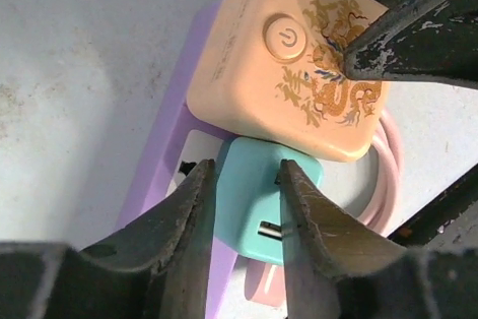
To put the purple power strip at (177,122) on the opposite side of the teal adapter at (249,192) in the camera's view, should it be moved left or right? right
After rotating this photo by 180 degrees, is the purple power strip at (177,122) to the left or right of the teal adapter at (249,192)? right
